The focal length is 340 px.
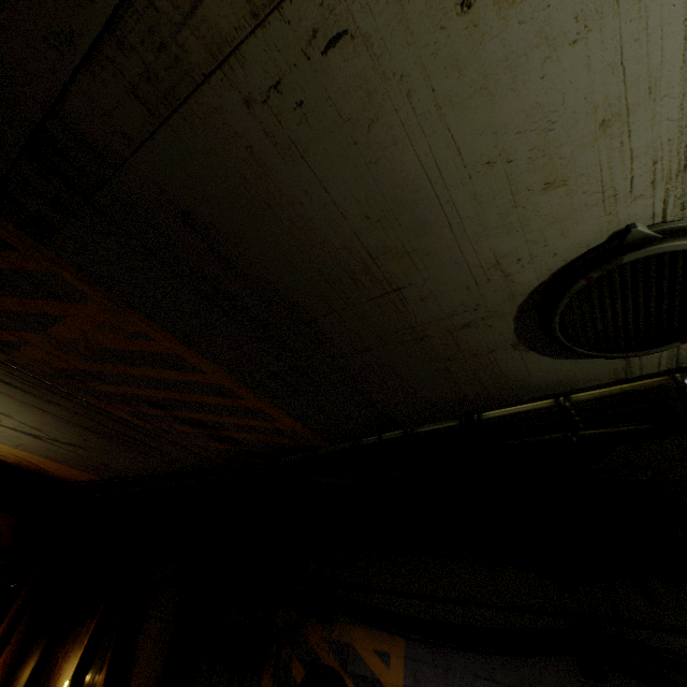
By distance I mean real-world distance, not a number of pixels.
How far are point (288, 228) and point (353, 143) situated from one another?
0.51 meters

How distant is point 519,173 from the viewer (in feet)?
4.33

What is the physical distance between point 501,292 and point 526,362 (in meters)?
0.66

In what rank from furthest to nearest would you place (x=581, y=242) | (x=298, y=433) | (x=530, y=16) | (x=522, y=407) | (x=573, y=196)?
1. (x=298, y=433)
2. (x=522, y=407)
3. (x=581, y=242)
4. (x=573, y=196)
5. (x=530, y=16)

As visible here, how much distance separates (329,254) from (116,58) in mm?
1061

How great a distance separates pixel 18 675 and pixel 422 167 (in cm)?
1030

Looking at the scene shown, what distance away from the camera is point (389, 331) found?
7.06 feet

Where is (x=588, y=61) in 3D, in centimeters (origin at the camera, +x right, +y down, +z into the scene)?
(74, -86, 104)

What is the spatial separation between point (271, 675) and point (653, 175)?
6441mm

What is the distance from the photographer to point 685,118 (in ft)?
3.67

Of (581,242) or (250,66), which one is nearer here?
(250,66)

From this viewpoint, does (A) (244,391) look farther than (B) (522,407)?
Yes

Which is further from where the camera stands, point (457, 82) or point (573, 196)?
point (573, 196)

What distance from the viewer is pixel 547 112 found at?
3.79 feet

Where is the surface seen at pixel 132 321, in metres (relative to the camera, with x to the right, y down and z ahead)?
(-1.51, -0.16, 2.46)

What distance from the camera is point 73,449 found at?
5477mm

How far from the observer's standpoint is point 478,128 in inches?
48.1

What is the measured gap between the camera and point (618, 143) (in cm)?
120

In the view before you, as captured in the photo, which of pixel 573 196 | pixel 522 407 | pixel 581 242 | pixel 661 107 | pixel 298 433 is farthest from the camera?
pixel 298 433

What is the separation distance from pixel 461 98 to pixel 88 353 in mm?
3253

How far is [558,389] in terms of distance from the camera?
2.38 meters

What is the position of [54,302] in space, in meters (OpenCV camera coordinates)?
(-2.03, -0.29, 2.41)

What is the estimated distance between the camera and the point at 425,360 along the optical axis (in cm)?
233
